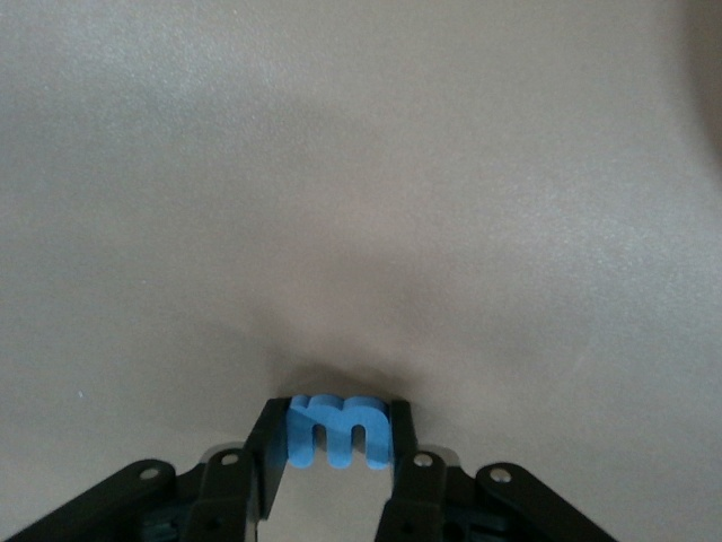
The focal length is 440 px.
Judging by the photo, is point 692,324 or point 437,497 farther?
point 692,324

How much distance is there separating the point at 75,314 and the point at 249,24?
115 mm

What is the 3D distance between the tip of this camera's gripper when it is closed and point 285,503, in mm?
31

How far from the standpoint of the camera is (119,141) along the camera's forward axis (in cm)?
14.2

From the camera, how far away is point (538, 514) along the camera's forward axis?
0.094m

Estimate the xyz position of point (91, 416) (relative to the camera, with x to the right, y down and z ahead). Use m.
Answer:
(-0.101, 0.052, 0.161)

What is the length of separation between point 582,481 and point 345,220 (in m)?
0.127

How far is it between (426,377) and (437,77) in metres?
0.099

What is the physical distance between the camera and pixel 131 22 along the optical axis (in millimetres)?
135

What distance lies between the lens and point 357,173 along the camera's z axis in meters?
0.141

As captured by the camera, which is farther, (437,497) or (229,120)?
(229,120)

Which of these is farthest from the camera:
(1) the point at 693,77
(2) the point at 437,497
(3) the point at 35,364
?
(3) the point at 35,364

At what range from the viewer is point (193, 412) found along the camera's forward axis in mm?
159

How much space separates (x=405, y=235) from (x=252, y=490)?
0.283 feet

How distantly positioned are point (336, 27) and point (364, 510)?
0.168m

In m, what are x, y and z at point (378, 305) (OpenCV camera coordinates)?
(0.005, 0.010, 0.149)

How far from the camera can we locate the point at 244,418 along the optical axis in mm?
159

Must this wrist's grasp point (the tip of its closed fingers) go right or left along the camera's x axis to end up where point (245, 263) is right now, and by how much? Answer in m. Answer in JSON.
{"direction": "left", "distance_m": 0.030}

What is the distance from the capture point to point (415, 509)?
9.0 cm

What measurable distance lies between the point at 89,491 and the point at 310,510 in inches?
3.39

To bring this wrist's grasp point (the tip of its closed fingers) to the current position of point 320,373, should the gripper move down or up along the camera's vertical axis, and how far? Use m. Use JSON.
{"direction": "up", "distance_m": 0.028}

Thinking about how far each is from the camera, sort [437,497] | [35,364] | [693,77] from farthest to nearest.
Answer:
[35,364] → [693,77] → [437,497]

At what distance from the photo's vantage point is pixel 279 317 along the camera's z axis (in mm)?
151

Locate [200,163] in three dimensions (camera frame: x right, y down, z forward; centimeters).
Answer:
(-5.4, -3.7, 14.2)

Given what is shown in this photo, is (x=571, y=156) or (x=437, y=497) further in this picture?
(x=571, y=156)

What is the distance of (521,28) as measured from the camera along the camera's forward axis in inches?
5.17

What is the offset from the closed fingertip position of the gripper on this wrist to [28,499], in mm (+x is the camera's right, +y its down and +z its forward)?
(-120, 25, 5)
